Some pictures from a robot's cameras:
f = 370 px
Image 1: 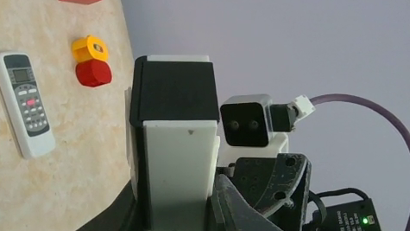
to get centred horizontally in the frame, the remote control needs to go right.
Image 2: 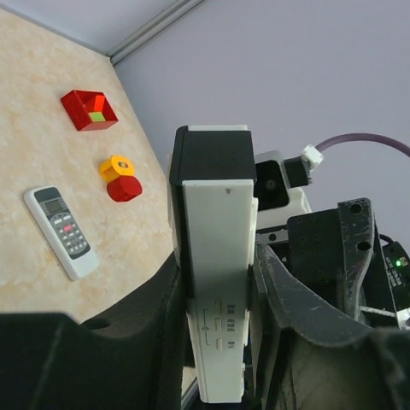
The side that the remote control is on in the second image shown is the left.
